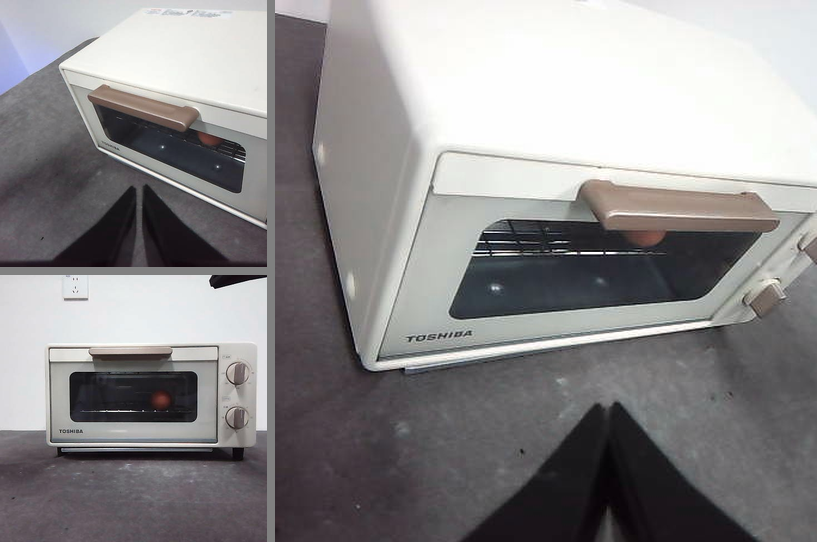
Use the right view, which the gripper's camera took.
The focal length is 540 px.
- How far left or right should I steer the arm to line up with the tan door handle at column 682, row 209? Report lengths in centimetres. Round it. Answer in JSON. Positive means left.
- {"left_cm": -4}
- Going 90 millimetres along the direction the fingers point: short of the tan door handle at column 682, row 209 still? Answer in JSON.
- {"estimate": true}
